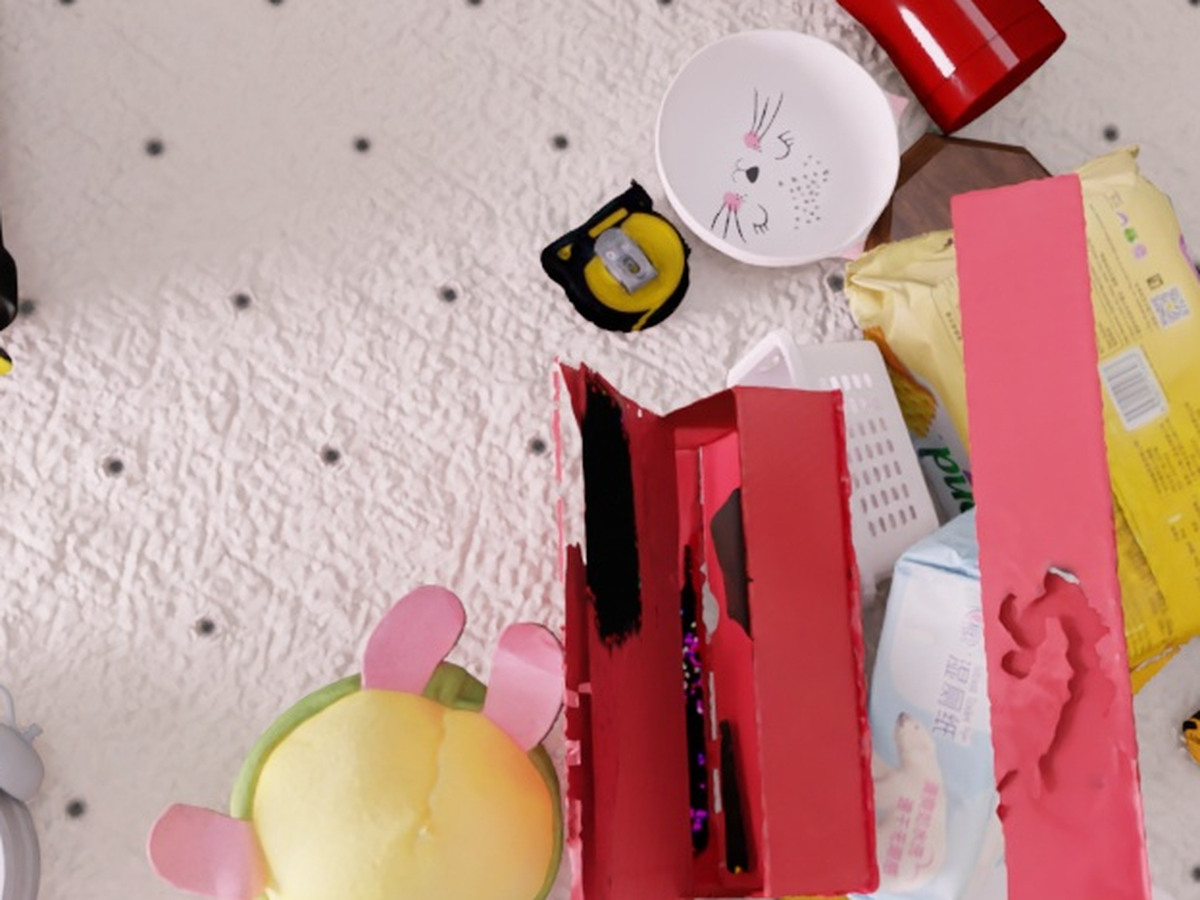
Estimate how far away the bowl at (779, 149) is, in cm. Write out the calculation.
Endpoints: (653, 149), (902, 149)
Actual span ≈ 11.9 cm
Apparent span = 902 - 653 = 249 px
Focal length ≈ 1760 px
Depth = focal length × actual span / apparent span = 1760 × 11.9 / 249 = 84.1 cm
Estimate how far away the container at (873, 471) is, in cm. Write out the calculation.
Endpoints: (777, 328), (917, 542)
Actual span ≈ 11.7 cm
Apparent span = √((917 - 777)² + (542 - 328)²) = 256 px
Depth = focal length × actual span / apparent span = 1760 × 11.7 / 256 = 80.4 cm
